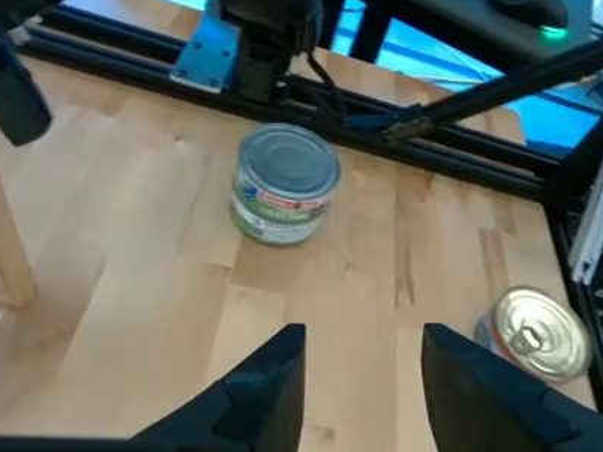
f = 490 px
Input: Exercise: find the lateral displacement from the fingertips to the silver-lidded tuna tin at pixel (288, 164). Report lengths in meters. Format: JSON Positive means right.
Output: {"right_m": -0.036}
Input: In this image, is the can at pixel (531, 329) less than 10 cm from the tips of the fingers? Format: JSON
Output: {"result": false}
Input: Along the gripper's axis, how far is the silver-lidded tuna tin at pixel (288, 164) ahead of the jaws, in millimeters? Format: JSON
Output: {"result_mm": 287}
